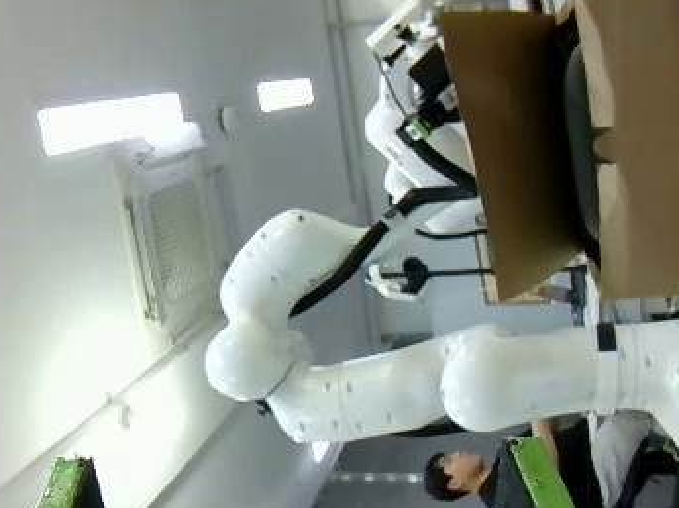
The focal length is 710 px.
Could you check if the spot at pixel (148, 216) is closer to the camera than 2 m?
No
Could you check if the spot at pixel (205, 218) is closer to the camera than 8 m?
Yes
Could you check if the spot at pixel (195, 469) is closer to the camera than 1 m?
No
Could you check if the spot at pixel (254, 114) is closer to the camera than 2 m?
No
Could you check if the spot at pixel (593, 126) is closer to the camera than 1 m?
Yes
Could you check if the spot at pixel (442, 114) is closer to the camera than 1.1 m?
Yes
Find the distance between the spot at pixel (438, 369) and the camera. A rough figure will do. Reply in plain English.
Looks like 0.9 m.
